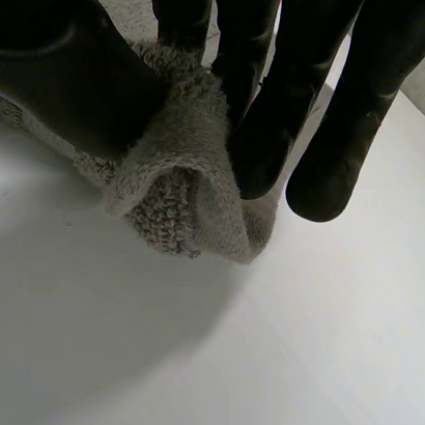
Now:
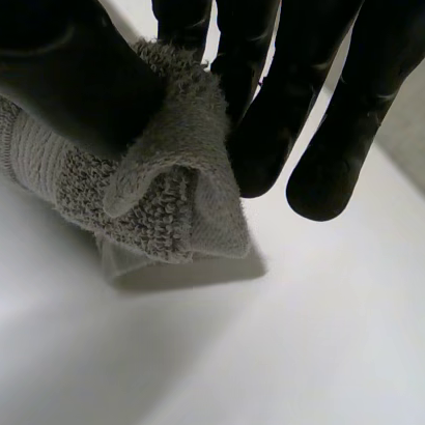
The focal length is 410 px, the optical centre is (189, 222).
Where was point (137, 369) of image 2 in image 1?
[168, 277]
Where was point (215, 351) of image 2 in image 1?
[270, 261]
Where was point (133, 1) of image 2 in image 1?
out of view
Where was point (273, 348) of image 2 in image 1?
[337, 263]
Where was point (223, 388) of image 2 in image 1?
[287, 309]
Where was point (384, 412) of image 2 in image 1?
out of view
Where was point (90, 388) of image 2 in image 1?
[100, 299]
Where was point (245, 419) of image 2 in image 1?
[321, 351]
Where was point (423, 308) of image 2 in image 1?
out of view
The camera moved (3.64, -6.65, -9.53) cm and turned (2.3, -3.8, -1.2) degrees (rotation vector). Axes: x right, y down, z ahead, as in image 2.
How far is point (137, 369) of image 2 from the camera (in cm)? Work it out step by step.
Same point in image 1: (168, 277)
Lens distortion: small
Without the rotation = (168, 277) rotated by (-2.3, 3.8, 1.2) degrees = (194, 294)
Disparity in y = 294 - 369 = -75 px
Pixels from centre = 294 - 222 = 72 px
Depth = (focal length * move down - pixels from centre * move ahead) / disparity = (410 * (-6.65) - 72 * (-9.53)) / (-75) = (-2726.5 - (-686.16)) / (-75) = -2040.34 / (-75) = 27.2 cm
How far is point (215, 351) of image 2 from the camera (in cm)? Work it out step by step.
Same point in image 1: (270, 261)
Lens distortion: small
Without the rotation = (270, 261) rotated by (-2.3, 3.8, 1.2) degrees = (298, 280)
Disparity in x = 298 - 215 = 83 px
Pixels from centre = 298 - 189 = 109 px
Depth = (focal length * move right - pixels from centre * move ahead) / disparity = (410 * 3.64 - 109 * (-9.53)) / 83 = (1492.4 - (-1038.77)) / 83 = 2531.17 / 83 = 30.5 cm
